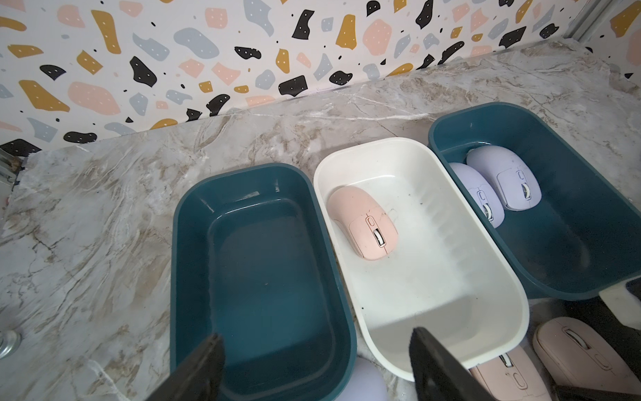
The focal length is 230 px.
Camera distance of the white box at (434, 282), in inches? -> 11.4 in.
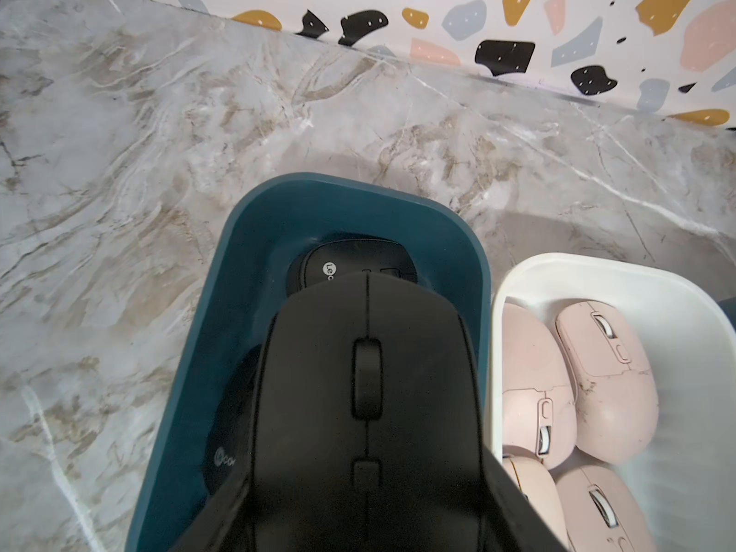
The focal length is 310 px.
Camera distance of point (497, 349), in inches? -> 7.1 in.
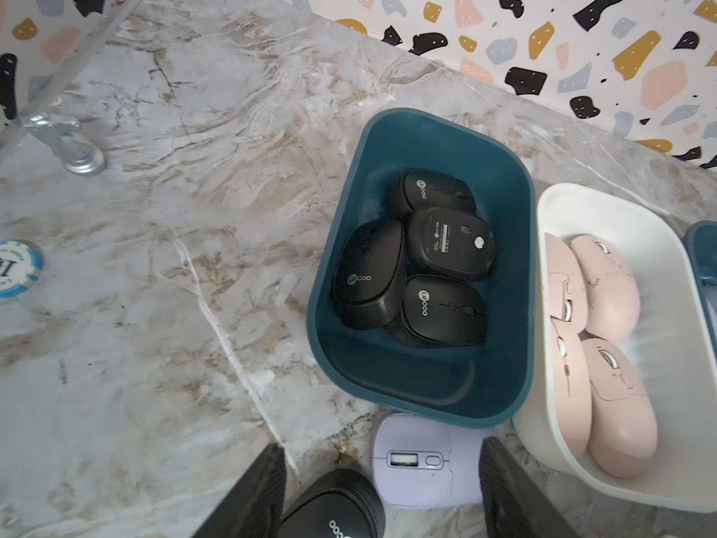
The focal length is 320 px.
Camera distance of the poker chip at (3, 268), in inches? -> 9.7 in.
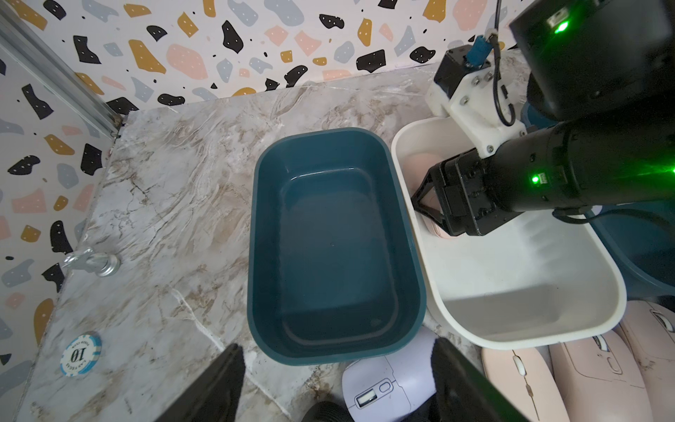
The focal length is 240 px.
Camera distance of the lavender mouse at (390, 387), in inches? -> 8.2 in.
